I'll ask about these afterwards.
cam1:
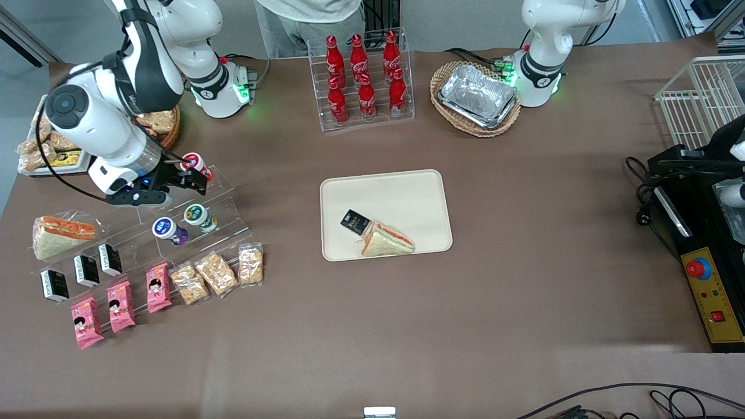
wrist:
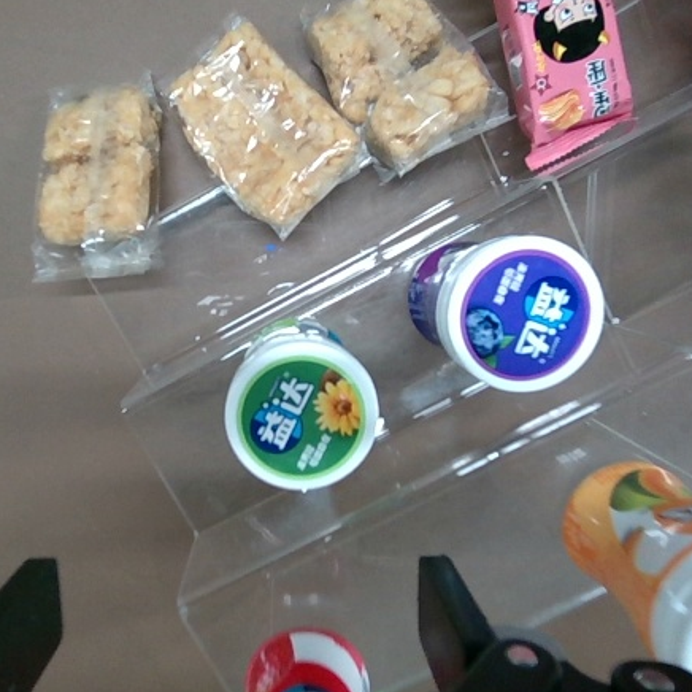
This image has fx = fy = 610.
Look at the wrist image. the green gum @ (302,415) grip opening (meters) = 0.06
